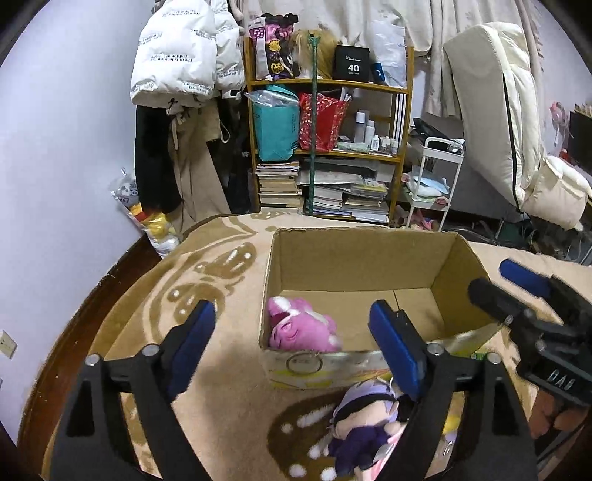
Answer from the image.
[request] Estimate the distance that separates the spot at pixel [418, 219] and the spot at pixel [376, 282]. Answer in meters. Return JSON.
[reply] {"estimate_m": 1.055}
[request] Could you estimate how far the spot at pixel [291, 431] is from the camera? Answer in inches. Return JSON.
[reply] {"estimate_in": 6.8}
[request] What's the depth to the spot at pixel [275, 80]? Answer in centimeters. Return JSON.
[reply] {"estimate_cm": 77.3}
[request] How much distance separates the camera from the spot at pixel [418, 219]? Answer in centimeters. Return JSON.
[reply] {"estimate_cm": 115.3}
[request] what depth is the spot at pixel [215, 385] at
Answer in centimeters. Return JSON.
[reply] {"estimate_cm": 21.3}
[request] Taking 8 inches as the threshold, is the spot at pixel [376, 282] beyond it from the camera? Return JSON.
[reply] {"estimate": true}
